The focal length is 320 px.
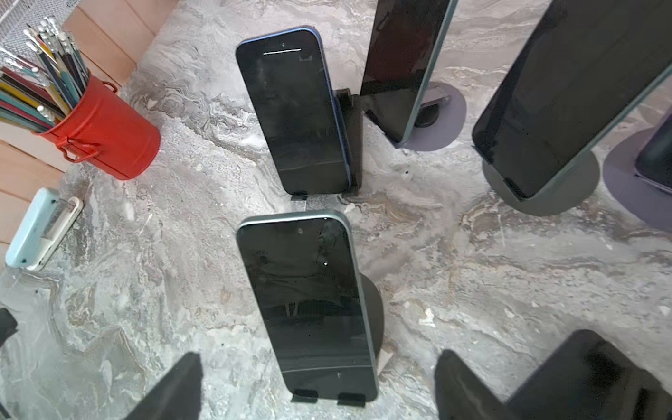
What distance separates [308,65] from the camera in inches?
9.31

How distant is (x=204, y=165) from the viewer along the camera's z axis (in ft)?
1.336

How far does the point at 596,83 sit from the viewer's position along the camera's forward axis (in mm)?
182

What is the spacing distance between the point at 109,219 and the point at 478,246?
45.5 centimetres

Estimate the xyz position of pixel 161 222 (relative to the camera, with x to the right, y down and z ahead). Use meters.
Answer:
(-0.222, 0.014, 0.394)

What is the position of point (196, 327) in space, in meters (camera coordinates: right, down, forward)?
(-0.145, 0.113, 0.329)

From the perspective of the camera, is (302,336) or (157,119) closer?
(302,336)

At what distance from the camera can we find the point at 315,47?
22.7 centimetres

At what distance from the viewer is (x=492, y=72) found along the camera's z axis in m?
0.338

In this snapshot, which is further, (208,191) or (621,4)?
(208,191)

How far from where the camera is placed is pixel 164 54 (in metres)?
0.532

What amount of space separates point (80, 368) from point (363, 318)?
0.350m

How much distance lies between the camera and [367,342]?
0.215 metres

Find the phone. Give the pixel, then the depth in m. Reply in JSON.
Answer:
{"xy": [307, 307], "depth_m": 0.208}

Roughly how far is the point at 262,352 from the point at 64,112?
32.8cm

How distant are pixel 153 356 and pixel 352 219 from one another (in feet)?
0.808

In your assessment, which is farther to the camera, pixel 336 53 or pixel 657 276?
pixel 336 53

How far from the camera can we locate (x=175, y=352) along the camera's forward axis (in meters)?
0.326
